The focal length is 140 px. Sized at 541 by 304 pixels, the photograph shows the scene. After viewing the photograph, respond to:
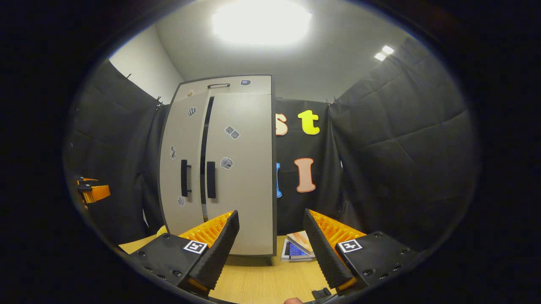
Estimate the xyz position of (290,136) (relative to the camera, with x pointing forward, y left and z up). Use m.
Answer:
(1.138, -0.159, 0.179)

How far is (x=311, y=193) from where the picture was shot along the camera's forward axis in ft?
3.475

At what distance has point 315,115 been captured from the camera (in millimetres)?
1206

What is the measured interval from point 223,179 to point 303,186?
0.774 meters

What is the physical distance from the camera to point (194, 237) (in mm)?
74

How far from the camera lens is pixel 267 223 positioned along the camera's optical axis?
0.464m

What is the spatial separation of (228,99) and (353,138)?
869 mm

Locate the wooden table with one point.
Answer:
(258, 283)

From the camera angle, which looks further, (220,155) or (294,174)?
(294,174)

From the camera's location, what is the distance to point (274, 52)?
45.19 inches

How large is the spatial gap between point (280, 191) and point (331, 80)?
159.0 centimetres

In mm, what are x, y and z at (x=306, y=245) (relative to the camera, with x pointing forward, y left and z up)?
(546, -185, -537)

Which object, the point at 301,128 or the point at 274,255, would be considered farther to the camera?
the point at 301,128

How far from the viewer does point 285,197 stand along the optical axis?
103.1cm

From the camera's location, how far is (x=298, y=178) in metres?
1.070

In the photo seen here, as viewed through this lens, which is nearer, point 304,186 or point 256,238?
point 256,238

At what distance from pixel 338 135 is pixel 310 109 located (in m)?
0.395

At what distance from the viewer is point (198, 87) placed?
0.549 m
